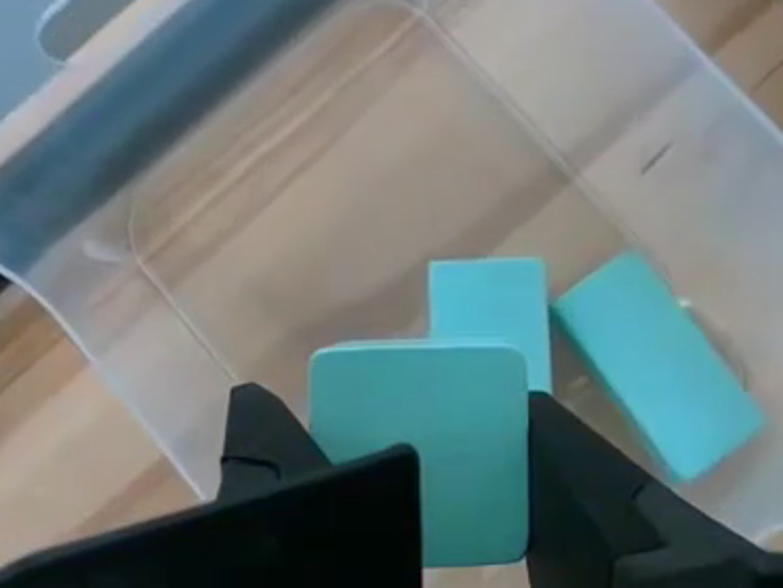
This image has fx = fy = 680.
Hit the teal block @ (x=653, y=359) sideways toward the nearest side edge of the frame. Which way is that, right or left?
A: left B: right
Answer:
B: right
Suppose a gust pushed the blue bar block @ (x=485, y=294) rightward in the camera's view. Would that bring it nearer to the teal block @ (x=653, y=359) side to side?
A: yes B: no
Answer:
A: yes
